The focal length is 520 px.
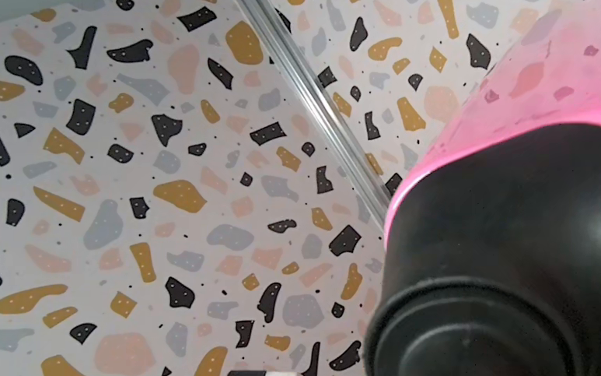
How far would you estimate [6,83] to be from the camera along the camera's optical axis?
762 millimetres

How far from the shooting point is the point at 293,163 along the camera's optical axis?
859 millimetres

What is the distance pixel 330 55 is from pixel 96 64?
12.22 inches

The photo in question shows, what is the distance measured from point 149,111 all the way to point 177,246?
0.178m

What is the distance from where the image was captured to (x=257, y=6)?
0.901 metres

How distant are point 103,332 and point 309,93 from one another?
0.435 m

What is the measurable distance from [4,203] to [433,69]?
1.750ft

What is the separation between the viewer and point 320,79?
0.883 metres

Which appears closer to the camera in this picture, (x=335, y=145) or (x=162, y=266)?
(x=162, y=266)

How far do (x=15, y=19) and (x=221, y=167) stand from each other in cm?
28.3

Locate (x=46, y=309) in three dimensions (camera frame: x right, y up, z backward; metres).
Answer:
(-0.279, -0.137, -0.691)

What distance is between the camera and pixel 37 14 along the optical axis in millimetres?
805

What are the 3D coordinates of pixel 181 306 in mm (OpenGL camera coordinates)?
(-146, -149, -741)

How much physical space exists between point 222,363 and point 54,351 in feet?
0.609

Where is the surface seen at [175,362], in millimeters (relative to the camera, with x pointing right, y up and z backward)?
(-151, -212, -716)

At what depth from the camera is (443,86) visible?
0.703 m

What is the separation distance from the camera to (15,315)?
678 mm

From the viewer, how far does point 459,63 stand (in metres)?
0.667

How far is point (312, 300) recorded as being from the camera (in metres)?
0.801
